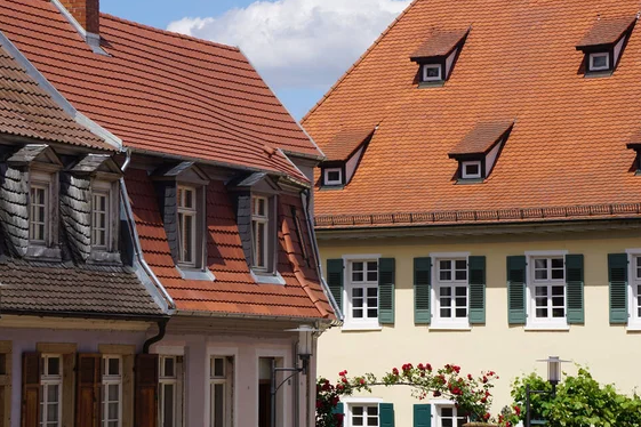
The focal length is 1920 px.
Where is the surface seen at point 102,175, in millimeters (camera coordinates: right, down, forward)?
(-3059, -536, 26927)

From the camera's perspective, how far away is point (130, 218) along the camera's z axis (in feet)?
90.9

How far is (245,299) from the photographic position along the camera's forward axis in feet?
97.2

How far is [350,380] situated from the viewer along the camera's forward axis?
4194 centimetres

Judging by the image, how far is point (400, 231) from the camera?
139 feet

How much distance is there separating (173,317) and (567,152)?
16068mm

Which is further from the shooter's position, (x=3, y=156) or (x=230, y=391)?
(x=230, y=391)

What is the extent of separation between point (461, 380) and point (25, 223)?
13088mm

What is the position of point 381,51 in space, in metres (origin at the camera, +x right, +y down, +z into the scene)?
(1.50, -4.00, 47.50)

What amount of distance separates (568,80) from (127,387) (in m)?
19.1

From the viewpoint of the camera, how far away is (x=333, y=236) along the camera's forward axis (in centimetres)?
4338

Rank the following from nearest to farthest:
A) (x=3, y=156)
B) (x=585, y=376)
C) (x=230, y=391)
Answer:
(x=3, y=156) → (x=230, y=391) → (x=585, y=376)

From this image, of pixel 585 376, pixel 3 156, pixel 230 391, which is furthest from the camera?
pixel 585 376

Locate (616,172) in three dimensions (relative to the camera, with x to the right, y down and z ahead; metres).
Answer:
(6.29, -0.86, 40.90)

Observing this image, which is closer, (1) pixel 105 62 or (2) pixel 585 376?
(1) pixel 105 62

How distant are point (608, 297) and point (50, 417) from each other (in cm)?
1696

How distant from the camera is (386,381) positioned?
1438 inches

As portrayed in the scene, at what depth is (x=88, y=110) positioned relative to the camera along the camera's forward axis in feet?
93.3

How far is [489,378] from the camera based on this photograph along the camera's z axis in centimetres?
4151

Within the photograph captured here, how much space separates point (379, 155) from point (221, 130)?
13.7m

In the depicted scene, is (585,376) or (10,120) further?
(585,376)

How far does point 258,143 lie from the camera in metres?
32.4

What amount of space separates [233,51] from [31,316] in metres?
11.6
